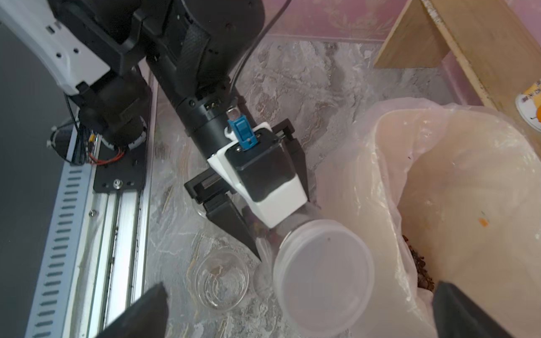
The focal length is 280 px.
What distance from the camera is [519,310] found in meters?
0.274

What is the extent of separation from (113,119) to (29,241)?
20.3 cm

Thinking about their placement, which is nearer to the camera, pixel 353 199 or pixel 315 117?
pixel 353 199

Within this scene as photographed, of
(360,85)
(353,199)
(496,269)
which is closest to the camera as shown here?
(353,199)

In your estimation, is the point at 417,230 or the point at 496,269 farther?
the point at 417,230

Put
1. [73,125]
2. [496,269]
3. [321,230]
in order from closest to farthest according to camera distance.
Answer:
[321,230] < [496,269] < [73,125]

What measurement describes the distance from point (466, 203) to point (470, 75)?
0.629 ft

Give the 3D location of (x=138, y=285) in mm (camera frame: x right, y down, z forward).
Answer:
(-184, 152, 440)

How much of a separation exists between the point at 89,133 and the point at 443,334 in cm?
56.6

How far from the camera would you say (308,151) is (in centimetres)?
55.9

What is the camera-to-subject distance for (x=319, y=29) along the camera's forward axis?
73.8 centimetres

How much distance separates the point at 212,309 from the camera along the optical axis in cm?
43.7

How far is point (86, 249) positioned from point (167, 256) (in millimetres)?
112

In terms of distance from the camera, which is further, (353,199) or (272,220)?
(353,199)

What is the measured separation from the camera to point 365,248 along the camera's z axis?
0.154 metres

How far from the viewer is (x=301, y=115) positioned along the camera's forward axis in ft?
1.939

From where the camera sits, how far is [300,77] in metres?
0.633

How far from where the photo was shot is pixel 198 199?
237mm

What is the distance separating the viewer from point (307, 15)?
2.282 ft

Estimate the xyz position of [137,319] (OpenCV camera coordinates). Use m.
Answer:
(-0.037, 0.040, 0.089)

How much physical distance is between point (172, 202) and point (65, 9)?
31.6cm

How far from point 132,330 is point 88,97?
1.211ft

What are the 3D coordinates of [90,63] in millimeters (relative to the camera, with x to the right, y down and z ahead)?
(-222, -125, 366)
